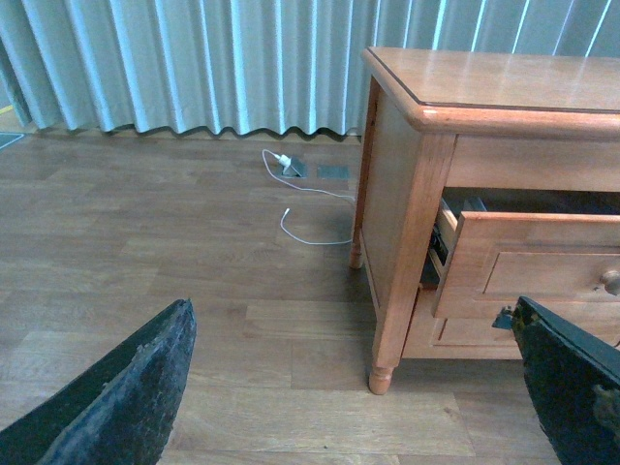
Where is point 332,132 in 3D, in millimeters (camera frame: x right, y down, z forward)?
(105, -479, 1760)

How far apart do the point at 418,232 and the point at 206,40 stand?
139.5 cm

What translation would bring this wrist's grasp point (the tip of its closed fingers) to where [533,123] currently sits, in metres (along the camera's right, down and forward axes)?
(0.214, -0.135, 0.279)

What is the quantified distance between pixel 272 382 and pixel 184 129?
135.0 cm

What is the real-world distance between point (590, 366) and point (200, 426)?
65.9 cm

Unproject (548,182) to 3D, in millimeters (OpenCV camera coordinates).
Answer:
(270, -62, 432)

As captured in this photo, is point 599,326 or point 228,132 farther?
point 228,132

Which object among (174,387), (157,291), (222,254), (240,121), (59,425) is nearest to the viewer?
(59,425)

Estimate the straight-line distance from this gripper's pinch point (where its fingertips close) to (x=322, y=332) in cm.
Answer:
71.9

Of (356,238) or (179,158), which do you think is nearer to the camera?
(356,238)

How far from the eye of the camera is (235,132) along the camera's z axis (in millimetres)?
1733

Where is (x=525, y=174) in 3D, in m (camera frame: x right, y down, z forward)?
(0.240, -0.070, 0.426)

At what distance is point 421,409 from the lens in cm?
65.6

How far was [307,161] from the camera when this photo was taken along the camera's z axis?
5.060ft

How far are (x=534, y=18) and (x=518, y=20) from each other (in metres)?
0.060

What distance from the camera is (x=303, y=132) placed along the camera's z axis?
174.5 centimetres

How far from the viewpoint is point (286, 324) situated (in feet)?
2.682

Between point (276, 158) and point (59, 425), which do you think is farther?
point (276, 158)

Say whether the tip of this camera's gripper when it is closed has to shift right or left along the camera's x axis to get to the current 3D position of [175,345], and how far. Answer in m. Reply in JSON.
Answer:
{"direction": "left", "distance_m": 0.040}

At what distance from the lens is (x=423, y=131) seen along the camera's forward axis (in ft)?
1.278

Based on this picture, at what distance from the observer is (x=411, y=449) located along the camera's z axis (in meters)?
0.599

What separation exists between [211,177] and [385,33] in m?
0.880

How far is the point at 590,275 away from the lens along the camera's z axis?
0.460 m

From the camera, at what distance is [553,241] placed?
1.397 feet

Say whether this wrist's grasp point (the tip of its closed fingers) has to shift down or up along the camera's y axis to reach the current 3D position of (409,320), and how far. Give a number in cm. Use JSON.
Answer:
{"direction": "down", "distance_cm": 9.9}

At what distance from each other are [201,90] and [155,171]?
45.1 cm

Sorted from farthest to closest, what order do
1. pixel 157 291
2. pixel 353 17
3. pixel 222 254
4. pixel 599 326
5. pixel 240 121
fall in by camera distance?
1. pixel 240 121
2. pixel 353 17
3. pixel 222 254
4. pixel 157 291
5. pixel 599 326
